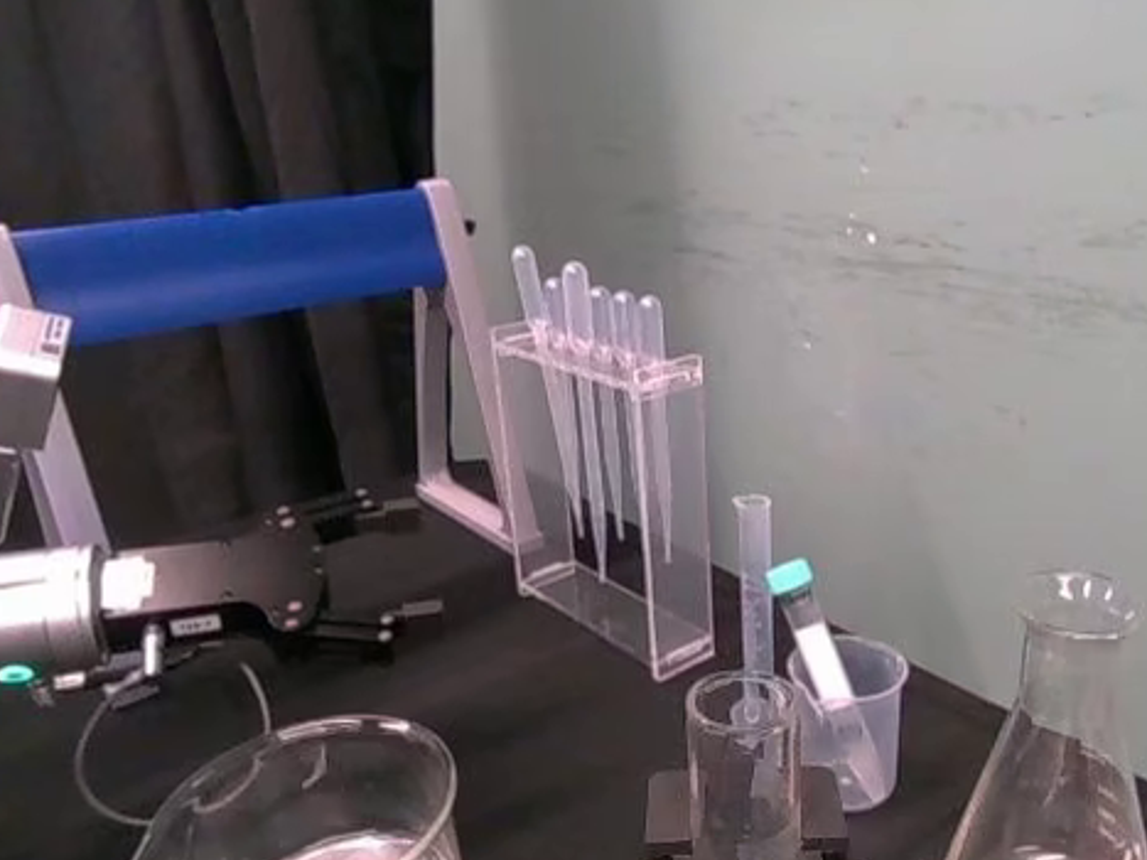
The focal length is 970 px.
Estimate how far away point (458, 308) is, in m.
0.708
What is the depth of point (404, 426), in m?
1.043
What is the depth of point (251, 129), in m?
1.019
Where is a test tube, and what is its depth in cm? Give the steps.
Location: (742, 758)
Edge pixels: (693, 835), (798, 831)
Span in pixels = sqrt((798 - 693)^2 + (835 - 831)^2) = 105 px
Actual span: about 1.6 cm
Distance from the camera = focal length * actual span / span in pixels = 970 * 1.6 / 105 = 14.8 cm
